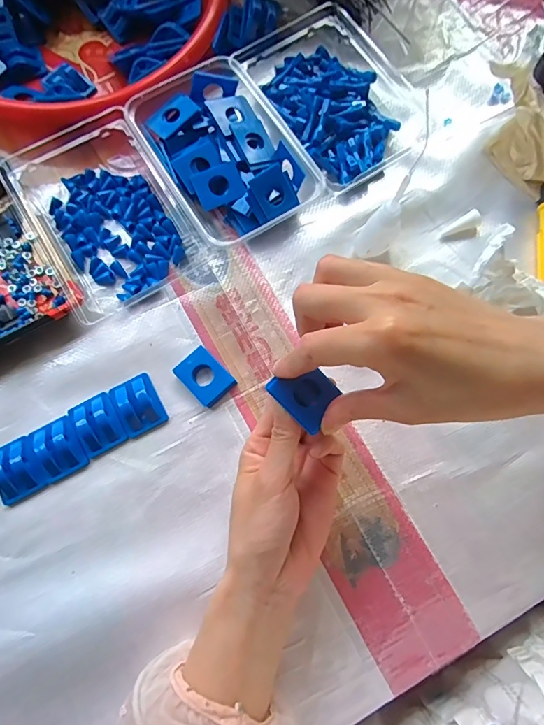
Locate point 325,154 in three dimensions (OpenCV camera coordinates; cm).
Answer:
(4.9, -19.2, 40.6)

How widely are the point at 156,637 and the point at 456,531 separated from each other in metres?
0.235

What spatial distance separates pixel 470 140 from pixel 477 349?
297 millimetres

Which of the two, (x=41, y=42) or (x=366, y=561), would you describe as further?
(x=41, y=42)

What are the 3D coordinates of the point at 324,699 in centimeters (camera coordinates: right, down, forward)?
(3.6, 23.3, 29.6)

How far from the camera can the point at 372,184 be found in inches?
16.19

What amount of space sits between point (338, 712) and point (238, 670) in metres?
0.092

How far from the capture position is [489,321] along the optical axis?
220mm

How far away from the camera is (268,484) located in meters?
0.269

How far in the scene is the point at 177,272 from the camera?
38.4 centimetres

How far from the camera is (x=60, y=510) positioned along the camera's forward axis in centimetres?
33.3

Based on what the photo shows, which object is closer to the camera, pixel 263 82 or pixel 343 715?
pixel 343 715

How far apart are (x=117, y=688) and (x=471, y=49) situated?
0.655 m

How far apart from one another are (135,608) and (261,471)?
0.491ft

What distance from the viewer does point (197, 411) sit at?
353mm

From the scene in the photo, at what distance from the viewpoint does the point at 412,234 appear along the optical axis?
39.5 cm

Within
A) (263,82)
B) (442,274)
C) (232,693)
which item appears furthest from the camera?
(263,82)

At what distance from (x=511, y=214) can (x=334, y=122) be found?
0.182 metres

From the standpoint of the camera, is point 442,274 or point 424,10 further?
point 424,10

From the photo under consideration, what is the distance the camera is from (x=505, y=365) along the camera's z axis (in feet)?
0.683

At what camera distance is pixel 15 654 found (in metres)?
0.302

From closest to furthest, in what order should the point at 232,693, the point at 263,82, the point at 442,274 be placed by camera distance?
1. the point at 232,693
2. the point at 442,274
3. the point at 263,82

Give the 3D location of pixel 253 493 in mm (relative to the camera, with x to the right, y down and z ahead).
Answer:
(-12, 83, 273)
